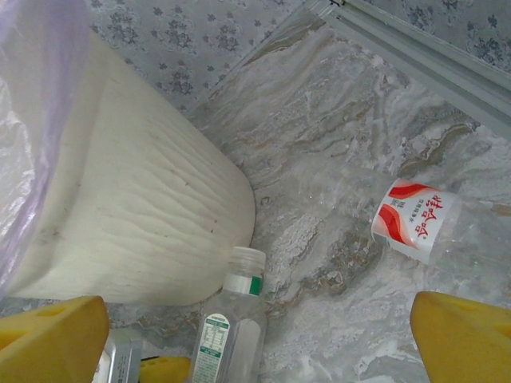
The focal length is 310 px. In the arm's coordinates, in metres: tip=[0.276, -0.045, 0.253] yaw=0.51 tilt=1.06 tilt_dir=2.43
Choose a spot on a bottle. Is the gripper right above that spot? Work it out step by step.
Bottle: at (227, 353)
Going straight down, the gripper lands at: (405, 346)
Offset right in the image ≈ -0.149 m
Offset up in the image ≈ -0.002 m
Image right, in the arm's axes = (cos(yaw), sin(yaw)) = (cos(0.51), sin(0.51)) = (0.873, 0.488)
Image up, in the arm's axes = (-sin(yaw), cos(yaw)) = (-0.488, 0.873)
Move = offset right * image right + offset up * image up = -0.149 * (0.873, 0.488) + (-0.002) * (-0.488, 0.873) = (-0.129, -0.074) m
New position = tip + move = (0.276, -0.045) + (-0.129, -0.074) = (0.147, -0.119) m
Distance to move = sqrt((-0.129)^2 + (-0.074)^2) = 0.149 m
Lined up (within 0.02 m)? 0.149 >= 0.02, so no
